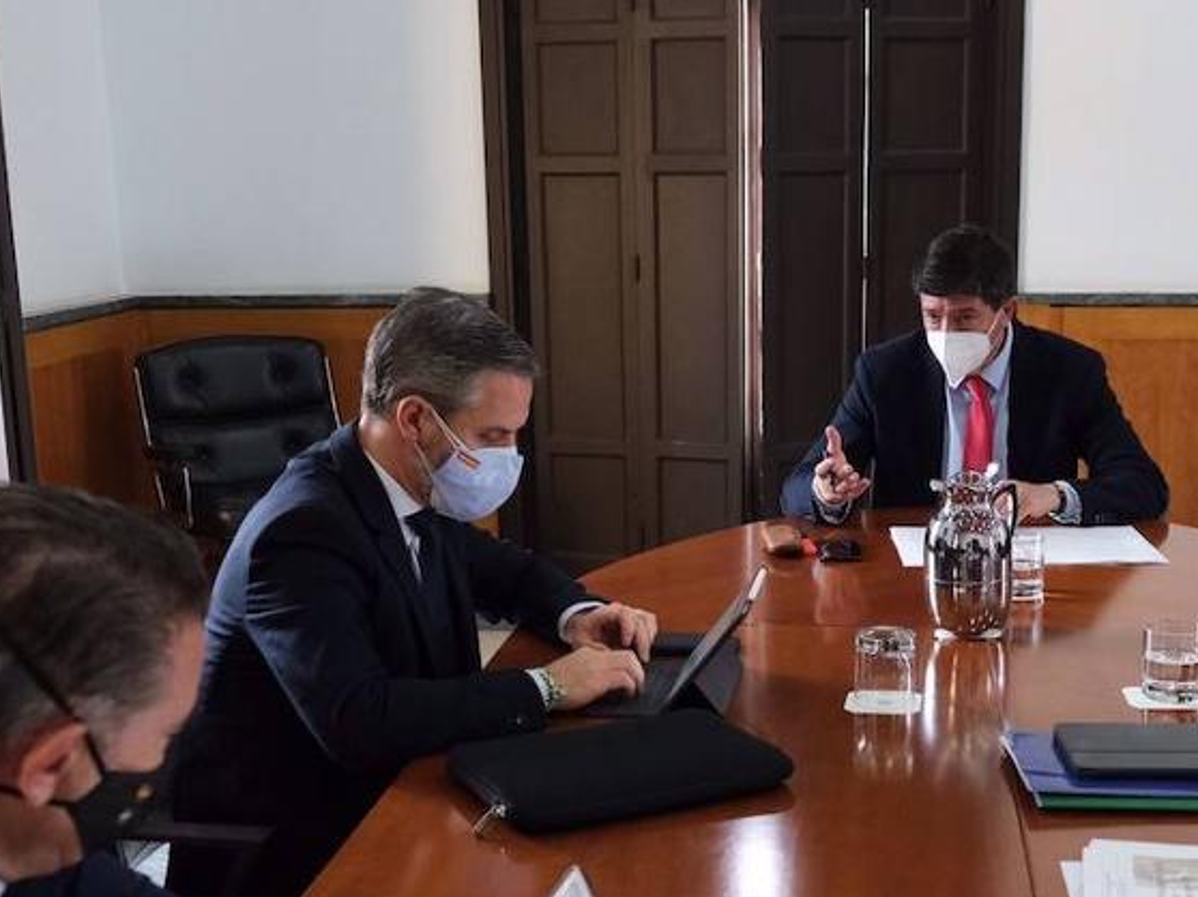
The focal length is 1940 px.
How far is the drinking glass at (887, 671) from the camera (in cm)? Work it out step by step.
Edge pixels: (883, 625), (883, 716)
Real size ≈ 12.2 cm
Size in the image = 716 - 625 = 91 px
Distance from the camera = focal length · real size / size in the image = 1940 · 12.2 / 91 = 260.1 cm
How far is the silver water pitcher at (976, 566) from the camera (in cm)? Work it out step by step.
Edge pixels: (974, 474), (963, 639)
Real size ≈ 23.7 cm
Size in the image = √((974 - 963)² + (639 - 474)²) = 165 px
Distance from the camera = focal length · real size / size in the image = 1940 · 23.7 / 165 = 278.7 cm
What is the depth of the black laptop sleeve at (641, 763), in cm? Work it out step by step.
Edge pixels: (470, 798), (774, 743)
Real size ≈ 33.5 cm
Size in the image = √((774 - 470)² + (798 - 743)²) = 309 px
Distance from the camera = focal length · real size / size in the image = 1940 · 33.5 / 309 = 210.3 cm
